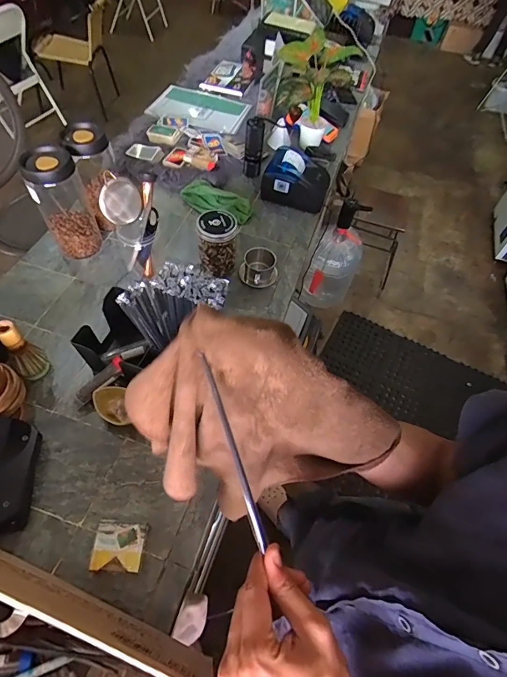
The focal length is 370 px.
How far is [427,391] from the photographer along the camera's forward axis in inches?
77.22

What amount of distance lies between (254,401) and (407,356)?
1929mm

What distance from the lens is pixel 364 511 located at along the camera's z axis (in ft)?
1.781

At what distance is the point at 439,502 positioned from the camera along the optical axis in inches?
14.47

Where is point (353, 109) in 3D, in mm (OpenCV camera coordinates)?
(406, -927, 1514)

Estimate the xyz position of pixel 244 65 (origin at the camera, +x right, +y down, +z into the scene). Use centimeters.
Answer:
(-3.6, -106.9, 146.7)

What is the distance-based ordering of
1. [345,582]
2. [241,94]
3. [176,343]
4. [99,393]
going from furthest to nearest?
[241,94]
[99,393]
[345,582]
[176,343]

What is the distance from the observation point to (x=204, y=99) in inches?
54.41

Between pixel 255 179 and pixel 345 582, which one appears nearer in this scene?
pixel 345 582

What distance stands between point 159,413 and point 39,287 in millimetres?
683

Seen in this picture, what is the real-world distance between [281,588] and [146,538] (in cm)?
36.9

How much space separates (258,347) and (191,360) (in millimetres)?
59

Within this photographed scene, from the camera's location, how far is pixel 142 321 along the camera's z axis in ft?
2.022

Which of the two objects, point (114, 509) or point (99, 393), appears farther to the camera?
point (99, 393)

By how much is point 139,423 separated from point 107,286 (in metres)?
0.611

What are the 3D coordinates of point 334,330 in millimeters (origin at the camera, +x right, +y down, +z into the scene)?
(451, -45, 2077)

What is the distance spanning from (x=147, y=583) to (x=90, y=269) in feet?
2.200

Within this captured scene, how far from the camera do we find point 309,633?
0.881ft

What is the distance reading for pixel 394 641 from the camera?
0.323 meters

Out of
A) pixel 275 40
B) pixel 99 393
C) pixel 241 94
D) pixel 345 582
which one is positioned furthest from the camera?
pixel 241 94

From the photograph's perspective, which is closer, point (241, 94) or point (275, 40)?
point (275, 40)

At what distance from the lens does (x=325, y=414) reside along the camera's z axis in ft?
1.159

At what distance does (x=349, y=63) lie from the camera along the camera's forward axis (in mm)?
1646
